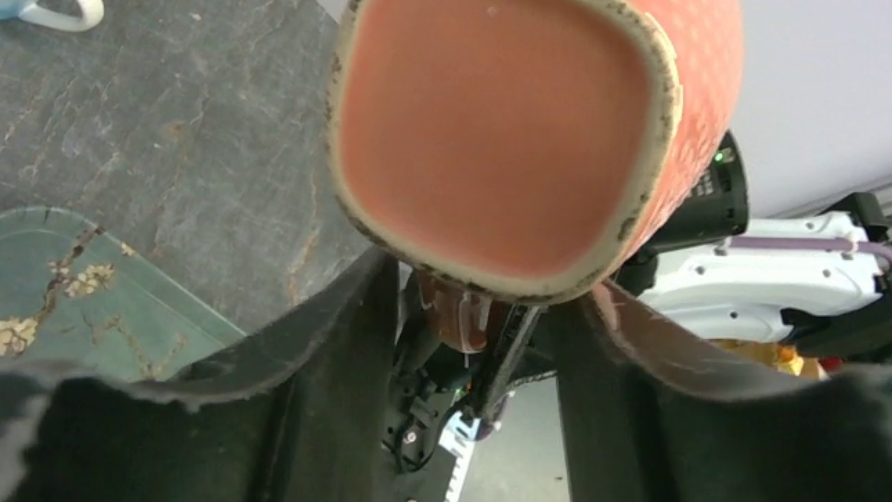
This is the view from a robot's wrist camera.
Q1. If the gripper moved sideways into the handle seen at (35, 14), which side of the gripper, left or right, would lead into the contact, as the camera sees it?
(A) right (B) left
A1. (B)

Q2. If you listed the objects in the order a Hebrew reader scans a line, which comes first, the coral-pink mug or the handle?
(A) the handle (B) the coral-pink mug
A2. (B)

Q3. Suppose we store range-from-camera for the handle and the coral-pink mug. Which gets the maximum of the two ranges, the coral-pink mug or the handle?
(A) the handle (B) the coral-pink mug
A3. (A)

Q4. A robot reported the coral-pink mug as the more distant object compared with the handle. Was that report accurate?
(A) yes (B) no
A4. (B)

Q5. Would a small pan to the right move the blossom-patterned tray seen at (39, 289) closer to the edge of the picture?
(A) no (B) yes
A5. (B)

